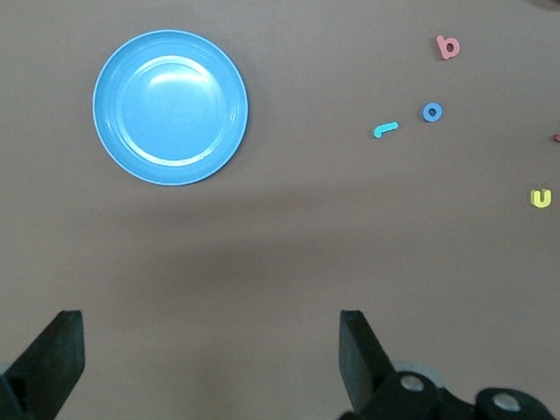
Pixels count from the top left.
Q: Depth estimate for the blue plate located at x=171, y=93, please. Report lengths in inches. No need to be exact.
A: 22 inches
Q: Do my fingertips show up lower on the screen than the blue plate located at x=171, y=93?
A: Yes
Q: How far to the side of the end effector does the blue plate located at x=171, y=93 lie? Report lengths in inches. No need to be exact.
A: Left 3 inches
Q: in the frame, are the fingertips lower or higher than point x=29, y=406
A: Higher
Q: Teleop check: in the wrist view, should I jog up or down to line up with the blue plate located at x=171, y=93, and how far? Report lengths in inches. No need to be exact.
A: Up 4 inches
